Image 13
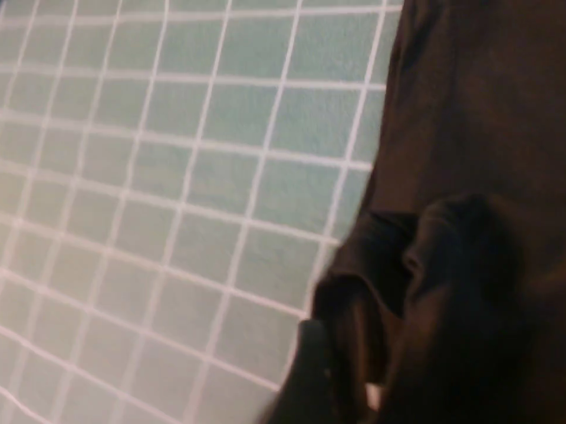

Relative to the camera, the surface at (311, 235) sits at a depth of 10.4 inches.
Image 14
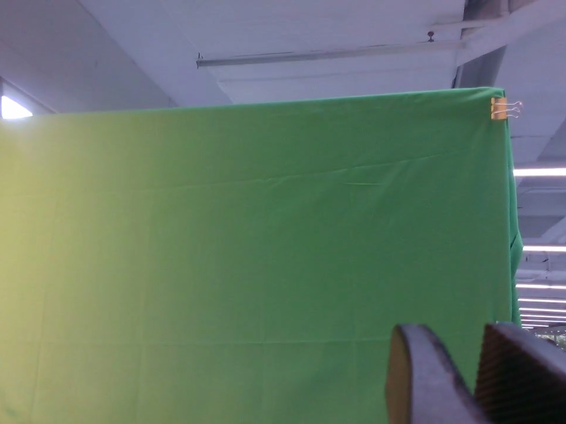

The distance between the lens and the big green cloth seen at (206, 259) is 34.1 inches.
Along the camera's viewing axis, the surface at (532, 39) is 126.6 inches out.
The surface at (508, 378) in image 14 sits 3.8 inches from the camera.
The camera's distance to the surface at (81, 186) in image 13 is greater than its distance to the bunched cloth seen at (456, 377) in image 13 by 5.9 inches.
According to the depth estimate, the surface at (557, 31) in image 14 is 122.8 inches from the camera.
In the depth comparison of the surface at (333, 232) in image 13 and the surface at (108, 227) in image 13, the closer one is the surface at (333, 232) in image 13.
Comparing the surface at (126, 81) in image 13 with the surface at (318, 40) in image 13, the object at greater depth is the surface at (126, 81) in image 13.
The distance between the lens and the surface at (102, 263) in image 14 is 35.6 inches.
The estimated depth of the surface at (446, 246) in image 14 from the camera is 31.1 inches.
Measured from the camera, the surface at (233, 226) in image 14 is 34.2 inches away.
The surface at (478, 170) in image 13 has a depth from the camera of 8.8 inches.
